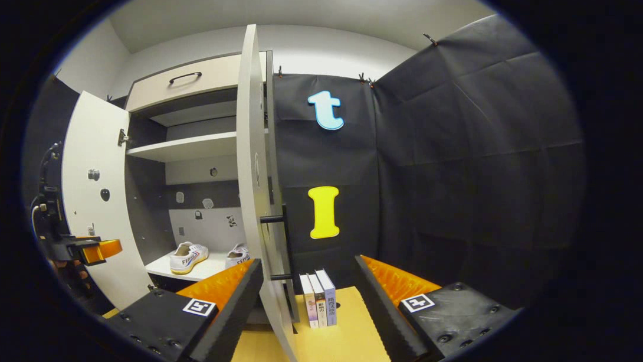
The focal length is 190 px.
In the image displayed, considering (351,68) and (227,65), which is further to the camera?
(351,68)

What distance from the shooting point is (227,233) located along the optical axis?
0.678 m

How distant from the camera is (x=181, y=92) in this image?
0.386m

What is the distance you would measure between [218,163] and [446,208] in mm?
989

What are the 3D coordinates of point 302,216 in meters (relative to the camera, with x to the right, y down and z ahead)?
(-0.096, 0.213, 0.982)

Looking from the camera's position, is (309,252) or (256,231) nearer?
(256,231)

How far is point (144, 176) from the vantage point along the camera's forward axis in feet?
1.531

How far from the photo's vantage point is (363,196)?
107.3 cm

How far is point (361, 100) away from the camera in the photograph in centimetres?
112.1

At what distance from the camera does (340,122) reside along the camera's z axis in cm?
104.3

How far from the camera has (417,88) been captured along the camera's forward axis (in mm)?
778

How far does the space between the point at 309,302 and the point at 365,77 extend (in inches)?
59.31

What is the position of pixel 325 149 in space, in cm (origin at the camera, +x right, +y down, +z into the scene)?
(2.3, -19.8, 102.4)

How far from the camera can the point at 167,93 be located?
1.227 ft

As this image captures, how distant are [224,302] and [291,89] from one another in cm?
115.6

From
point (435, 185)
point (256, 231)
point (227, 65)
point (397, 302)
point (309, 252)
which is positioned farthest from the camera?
point (309, 252)

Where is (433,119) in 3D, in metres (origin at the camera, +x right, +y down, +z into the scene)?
(0.528, -0.314, 0.732)

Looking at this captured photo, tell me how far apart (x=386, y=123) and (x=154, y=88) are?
115.3 cm

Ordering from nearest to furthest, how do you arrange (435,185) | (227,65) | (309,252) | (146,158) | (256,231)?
1. (256,231)
2. (227,65)
3. (146,158)
4. (435,185)
5. (309,252)

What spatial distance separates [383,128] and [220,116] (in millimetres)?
893

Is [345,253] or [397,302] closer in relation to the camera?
[397,302]

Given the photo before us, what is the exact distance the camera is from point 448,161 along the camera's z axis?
2.244 feet

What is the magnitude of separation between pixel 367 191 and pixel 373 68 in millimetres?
1079
